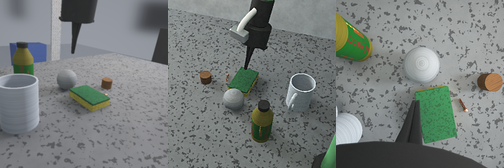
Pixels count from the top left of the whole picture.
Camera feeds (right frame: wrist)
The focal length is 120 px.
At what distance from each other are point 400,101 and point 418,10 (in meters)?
0.19

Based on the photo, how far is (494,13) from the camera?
249mm

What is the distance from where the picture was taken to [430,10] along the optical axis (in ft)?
0.81

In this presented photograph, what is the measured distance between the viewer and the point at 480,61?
0.25 metres

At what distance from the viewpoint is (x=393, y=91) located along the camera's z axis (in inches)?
10.01

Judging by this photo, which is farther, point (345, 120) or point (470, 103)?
point (470, 103)

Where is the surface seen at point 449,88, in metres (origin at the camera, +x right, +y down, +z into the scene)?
(0.065, 0.010, 0.256)

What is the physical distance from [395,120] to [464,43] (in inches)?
8.76

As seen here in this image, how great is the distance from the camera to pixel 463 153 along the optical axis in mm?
264

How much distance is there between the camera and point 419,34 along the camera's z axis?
24.9 centimetres

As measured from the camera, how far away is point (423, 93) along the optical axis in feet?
0.76

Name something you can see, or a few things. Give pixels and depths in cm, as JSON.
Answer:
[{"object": "sponge", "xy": [436, 113], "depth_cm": 23.3}, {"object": "bottle", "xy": [340, 37], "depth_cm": 15.1}, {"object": "bolt", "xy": [463, 105], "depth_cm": 25.1}, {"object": "ball", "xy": [421, 65], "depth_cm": 18.6}, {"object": "cylinder", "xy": [490, 82], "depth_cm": 22.5}, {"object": "mug", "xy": [337, 127], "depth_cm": 20.1}]

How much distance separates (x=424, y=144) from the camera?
0.26 meters

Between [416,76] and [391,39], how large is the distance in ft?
0.36

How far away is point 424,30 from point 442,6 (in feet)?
0.21

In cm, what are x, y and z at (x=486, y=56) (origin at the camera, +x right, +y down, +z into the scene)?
(14.9, -6.2, 25.3)
